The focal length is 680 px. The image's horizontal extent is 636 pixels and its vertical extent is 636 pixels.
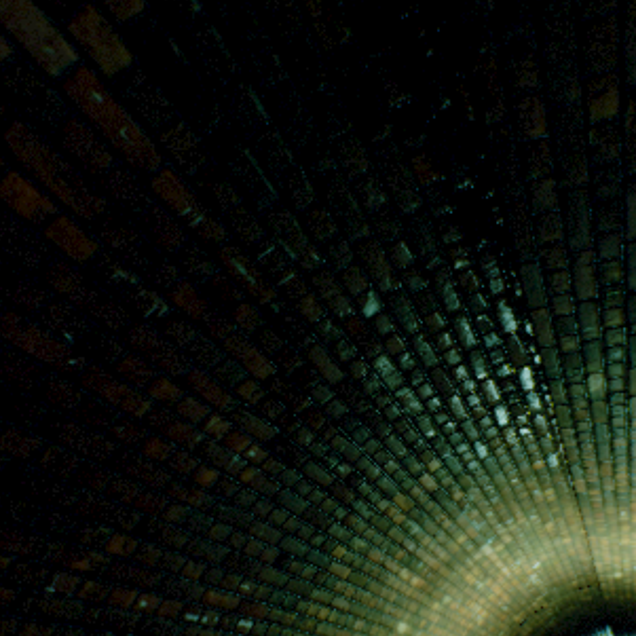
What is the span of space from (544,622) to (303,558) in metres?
6.99

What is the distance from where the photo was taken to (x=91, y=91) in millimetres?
1669

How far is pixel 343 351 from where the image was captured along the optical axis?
270 cm

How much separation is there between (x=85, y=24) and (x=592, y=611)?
423 inches

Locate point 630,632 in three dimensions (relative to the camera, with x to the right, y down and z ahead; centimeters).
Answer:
(583, 585, 1142)

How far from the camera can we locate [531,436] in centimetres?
389

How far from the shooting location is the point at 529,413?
3631mm

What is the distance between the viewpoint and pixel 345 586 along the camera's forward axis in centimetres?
398

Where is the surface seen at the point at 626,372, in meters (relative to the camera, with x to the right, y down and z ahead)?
(1.42, 0.26, 3.01)

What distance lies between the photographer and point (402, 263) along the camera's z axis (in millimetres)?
2451

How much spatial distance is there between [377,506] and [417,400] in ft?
2.89

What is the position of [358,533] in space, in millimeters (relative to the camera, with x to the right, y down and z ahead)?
(240, 1265, 3779)

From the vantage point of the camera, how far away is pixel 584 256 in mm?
2334

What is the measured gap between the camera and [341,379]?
9.23 feet

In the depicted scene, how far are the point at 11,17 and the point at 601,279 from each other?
6.34 ft

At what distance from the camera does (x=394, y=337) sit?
2.76 metres
